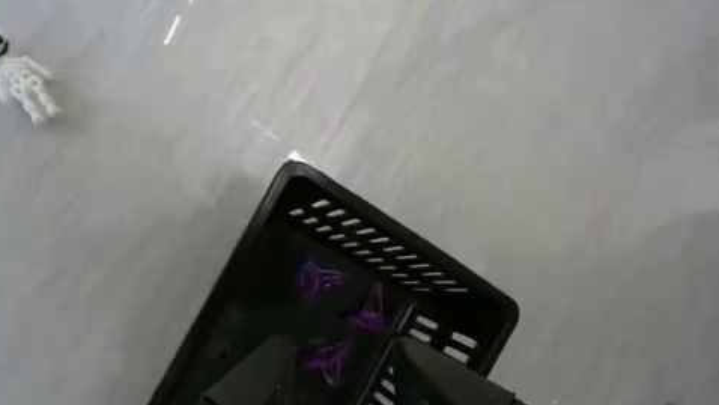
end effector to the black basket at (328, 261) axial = 0.11 m
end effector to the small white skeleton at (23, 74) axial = 0.09 m
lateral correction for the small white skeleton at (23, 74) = Left
